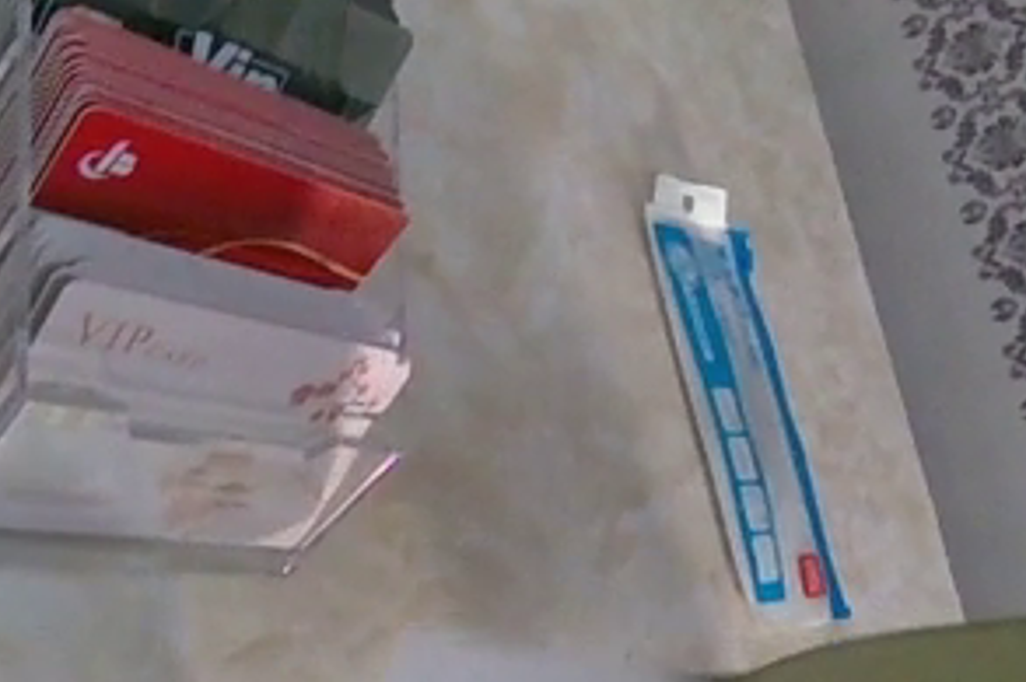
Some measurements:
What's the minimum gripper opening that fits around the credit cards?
36 mm
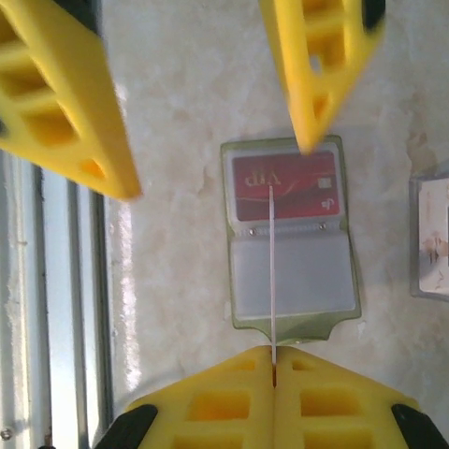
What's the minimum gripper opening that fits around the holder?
103 mm
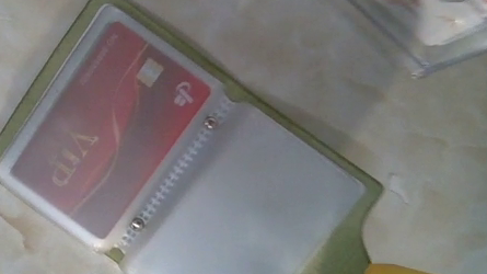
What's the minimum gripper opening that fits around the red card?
56 mm
